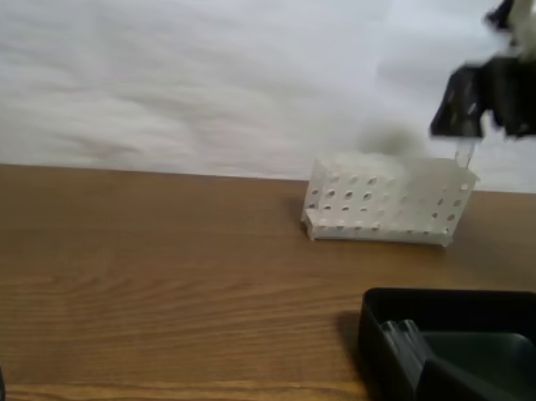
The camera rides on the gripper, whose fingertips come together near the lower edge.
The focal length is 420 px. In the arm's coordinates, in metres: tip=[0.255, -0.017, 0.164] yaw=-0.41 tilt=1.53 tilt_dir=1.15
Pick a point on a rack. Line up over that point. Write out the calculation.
Rack: at (390, 200)
Where the gripper would land: below the image
Gap right in the image ≈ 0.212 m
Gap up in the image ≈ 0.379 m
Image right, in the arm's axes = (cos(yaw), sin(yaw)) = (cos(-0.41), sin(-0.41)) = (0.917, -0.399)
Image up, in the arm's axes = (-sin(yaw), cos(yaw)) = (0.399, 0.917)
Move = gap right × image right + gap up × image up = 0.212 × (0.917, -0.399) + 0.379 × (0.399, 0.917) = (0.346, 0.263) m
Target = tip + move = (0.255, -0.017) + (0.346, 0.263) = (0.601, 0.246) m
Length of the move = √(0.346² + 0.263²) = 0.435 m
Already lined up (within 0.02 m)? 0.435 ≥ 0.02, so no
